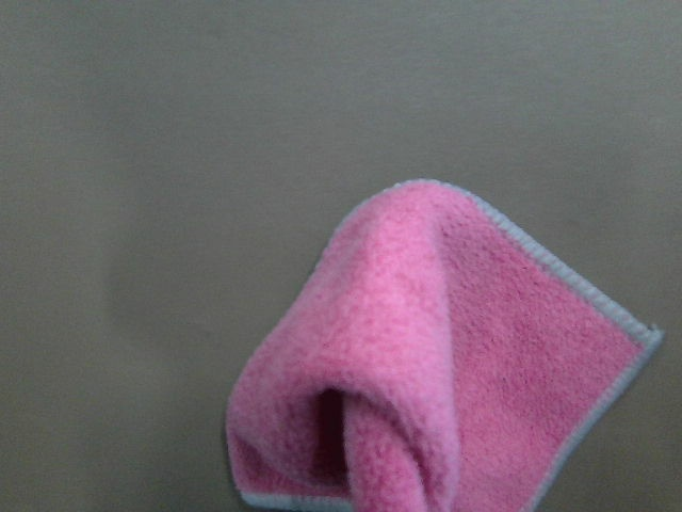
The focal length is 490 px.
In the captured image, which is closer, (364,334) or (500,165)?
(364,334)

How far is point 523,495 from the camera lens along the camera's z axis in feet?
0.565

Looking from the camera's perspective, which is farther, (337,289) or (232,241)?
(232,241)

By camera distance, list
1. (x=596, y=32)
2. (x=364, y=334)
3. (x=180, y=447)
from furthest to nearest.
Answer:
(x=180, y=447)
(x=596, y=32)
(x=364, y=334)

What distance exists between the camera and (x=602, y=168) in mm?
164

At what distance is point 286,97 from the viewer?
16.5cm

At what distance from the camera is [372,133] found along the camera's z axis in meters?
0.166

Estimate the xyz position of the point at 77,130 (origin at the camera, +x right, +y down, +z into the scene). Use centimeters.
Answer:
(-9.1, -4.3, 16.9)

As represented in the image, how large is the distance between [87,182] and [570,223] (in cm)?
16.7

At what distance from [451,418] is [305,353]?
0.042 m

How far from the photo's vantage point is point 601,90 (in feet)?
0.527

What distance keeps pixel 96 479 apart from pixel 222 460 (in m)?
0.050

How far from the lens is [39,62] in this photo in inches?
6.56

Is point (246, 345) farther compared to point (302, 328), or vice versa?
point (246, 345)

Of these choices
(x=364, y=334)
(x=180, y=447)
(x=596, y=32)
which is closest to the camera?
(x=364, y=334)

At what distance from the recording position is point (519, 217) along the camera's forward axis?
0.168 m

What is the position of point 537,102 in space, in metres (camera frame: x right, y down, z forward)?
(0.064, -0.050, 0.162)

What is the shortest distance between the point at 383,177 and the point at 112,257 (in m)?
0.100

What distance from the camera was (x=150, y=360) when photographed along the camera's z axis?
180mm

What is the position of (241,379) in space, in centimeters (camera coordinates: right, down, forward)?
(-3.5, 4.4, 17.2)

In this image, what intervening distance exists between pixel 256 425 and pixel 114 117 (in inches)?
4.45

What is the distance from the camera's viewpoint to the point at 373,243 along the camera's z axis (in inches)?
5.86

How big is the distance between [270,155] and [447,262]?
0.229 ft
